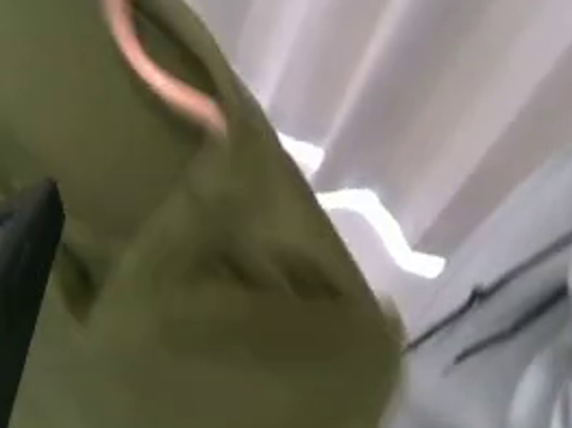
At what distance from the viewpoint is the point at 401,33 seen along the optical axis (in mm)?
1169

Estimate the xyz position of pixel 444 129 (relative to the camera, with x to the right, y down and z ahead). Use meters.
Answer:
(0.274, -0.149, 1.230)

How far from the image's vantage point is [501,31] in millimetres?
1062

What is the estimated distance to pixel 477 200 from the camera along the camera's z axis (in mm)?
1261

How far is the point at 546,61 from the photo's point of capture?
104.1cm

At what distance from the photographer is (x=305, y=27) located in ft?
4.277

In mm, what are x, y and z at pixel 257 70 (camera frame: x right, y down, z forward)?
(-60, -296, 1447)

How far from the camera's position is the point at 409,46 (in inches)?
46.09

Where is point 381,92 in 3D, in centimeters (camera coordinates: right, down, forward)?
(16.9, -21.9, 126.3)

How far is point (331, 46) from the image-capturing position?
1287mm

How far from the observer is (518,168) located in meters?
1.161

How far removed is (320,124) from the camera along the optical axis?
141.2 cm
